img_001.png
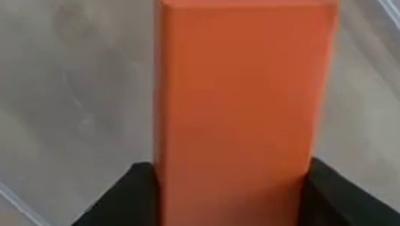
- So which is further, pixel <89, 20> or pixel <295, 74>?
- Pixel <89, 20>
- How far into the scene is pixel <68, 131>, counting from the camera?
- 14.6 centimetres
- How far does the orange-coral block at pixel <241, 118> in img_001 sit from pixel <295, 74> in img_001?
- 1.2 centimetres
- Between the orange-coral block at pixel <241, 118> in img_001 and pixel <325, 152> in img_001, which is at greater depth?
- Pixel <325, 152> in img_001
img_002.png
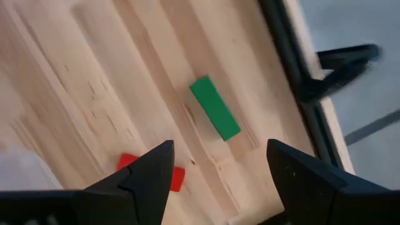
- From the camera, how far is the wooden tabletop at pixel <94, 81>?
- 22.0 centimetres
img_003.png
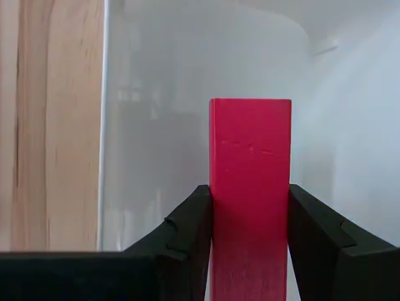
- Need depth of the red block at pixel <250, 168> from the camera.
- 9.2 centimetres
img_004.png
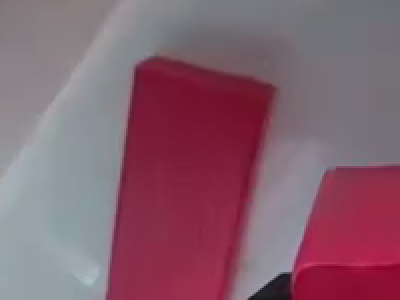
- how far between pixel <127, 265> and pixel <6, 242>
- 4.4 centimetres
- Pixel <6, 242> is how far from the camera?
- 19.1 centimetres
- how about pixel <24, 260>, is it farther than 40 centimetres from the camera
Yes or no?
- No
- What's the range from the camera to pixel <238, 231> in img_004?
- 15.8 centimetres
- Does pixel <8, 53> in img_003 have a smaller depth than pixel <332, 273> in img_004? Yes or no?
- No
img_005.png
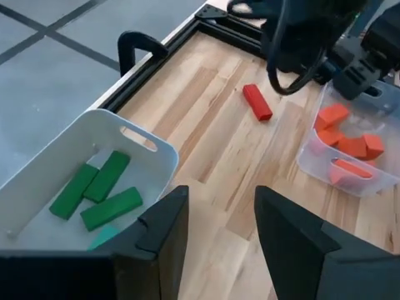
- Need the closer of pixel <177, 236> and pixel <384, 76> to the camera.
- Pixel <177, 236>
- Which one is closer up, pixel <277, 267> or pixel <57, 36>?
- Pixel <277, 267>
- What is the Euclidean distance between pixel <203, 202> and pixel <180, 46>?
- 34.0 centimetres
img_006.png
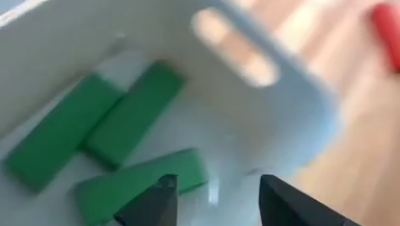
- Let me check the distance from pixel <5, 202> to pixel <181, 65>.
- 13.0 centimetres
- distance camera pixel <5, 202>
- 17.1 centimetres
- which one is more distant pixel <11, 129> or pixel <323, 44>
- Pixel <323, 44>
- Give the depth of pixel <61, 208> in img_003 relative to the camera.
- 14.4 centimetres
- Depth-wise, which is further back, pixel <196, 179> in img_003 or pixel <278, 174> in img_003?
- Pixel <196, 179> in img_003
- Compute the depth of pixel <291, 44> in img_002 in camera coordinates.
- 22.4 centimetres
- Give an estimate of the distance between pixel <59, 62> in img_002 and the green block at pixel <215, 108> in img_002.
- 17.3 centimetres
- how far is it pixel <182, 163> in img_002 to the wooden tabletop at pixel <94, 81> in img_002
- 13.7 centimetres
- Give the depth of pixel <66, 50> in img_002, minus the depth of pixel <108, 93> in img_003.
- 6.5 centimetres
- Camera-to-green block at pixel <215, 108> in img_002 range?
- 22.8 centimetres
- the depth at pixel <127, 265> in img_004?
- 16.4 centimetres
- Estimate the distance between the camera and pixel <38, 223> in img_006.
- 17.2 centimetres
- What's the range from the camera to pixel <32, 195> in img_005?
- 31.6 centimetres
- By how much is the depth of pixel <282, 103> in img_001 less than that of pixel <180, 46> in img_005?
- 46.6 centimetres
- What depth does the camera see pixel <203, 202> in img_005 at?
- 37.9 centimetres
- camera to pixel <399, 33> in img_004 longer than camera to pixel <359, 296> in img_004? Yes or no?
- Yes
